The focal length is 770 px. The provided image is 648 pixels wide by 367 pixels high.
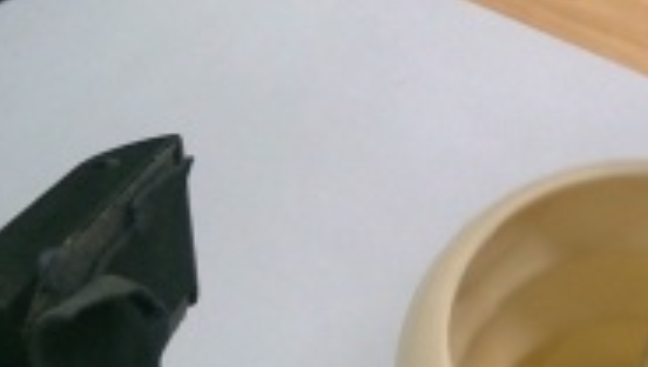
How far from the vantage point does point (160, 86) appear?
1.353 ft

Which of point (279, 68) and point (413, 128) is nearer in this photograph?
point (413, 128)

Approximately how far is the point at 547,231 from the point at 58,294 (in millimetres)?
128

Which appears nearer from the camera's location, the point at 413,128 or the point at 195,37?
the point at 413,128

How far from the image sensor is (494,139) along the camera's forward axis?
32.4 centimetres

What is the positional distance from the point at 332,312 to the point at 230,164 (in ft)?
0.337

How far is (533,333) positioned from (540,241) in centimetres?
3.1

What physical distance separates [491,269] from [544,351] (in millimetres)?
42

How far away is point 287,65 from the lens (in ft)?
1.307

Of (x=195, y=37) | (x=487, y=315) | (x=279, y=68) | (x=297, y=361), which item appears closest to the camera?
(x=487, y=315)

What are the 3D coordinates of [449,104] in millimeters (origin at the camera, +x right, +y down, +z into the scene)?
(58, -37, 348)

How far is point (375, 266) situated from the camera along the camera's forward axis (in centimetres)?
29.3

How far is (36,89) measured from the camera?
1.429 feet

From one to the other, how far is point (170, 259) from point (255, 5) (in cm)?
37.3

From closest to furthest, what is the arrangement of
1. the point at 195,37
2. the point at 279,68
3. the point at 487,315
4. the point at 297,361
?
the point at 487,315 → the point at 297,361 → the point at 279,68 → the point at 195,37

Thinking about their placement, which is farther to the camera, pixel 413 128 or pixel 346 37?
pixel 346 37

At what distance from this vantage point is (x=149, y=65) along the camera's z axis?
427 mm

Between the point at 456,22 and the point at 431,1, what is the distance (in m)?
0.026

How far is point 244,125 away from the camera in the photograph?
37.3 cm

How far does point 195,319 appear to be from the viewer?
0.984ft

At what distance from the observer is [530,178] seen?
11.92 inches

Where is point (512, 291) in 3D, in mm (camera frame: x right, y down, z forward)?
(46, 26, 183)

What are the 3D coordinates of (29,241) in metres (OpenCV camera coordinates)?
(-0.027, 0.005, 0.075)
